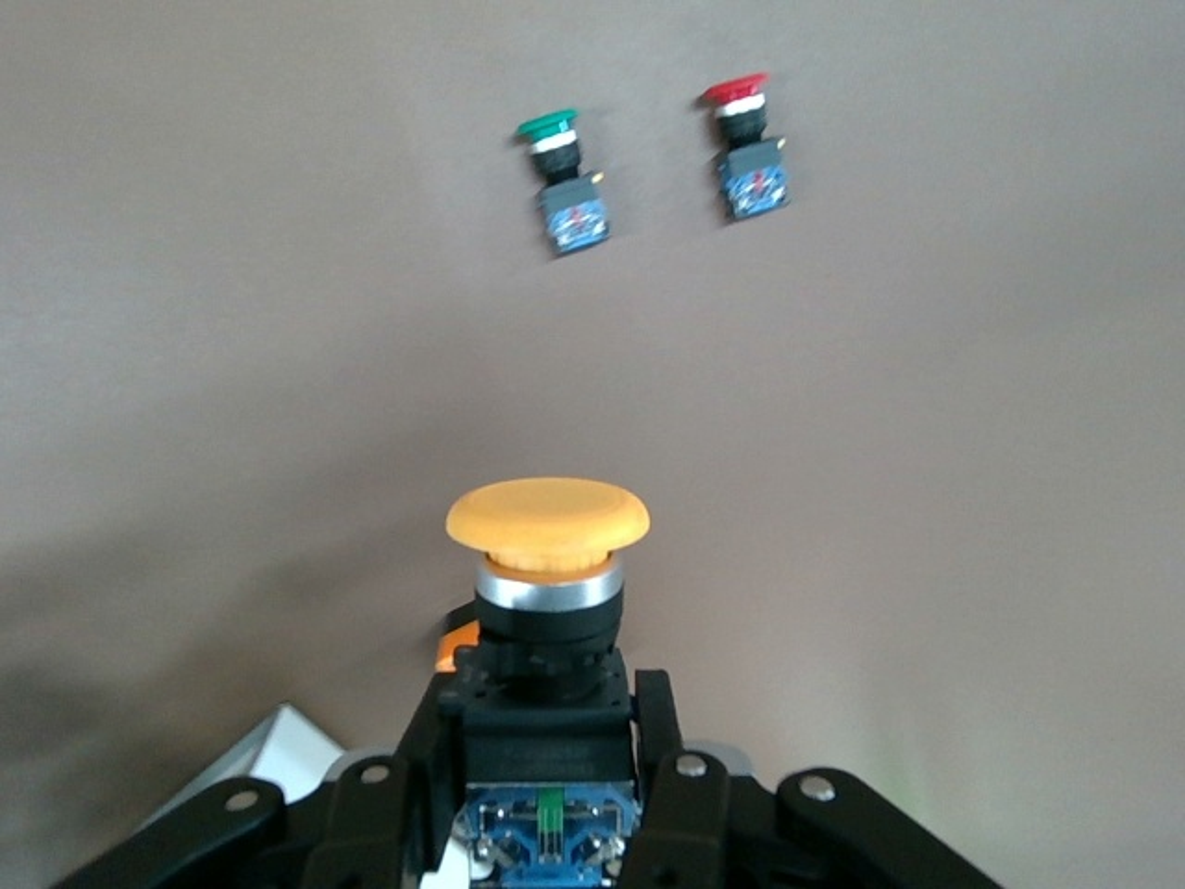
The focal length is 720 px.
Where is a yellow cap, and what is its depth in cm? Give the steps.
Position in the image: (541, 526)
Edges: (447, 525), (647, 525)
Size in pixels = 647 - 447 = 200 px
Actual size: about 4.2 cm
Distance = focal length * actual size / size in pixels = 720 * 4.2 / 200 = 15.1 cm
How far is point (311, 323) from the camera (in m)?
0.46
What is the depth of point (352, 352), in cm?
46.8
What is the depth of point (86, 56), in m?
0.40
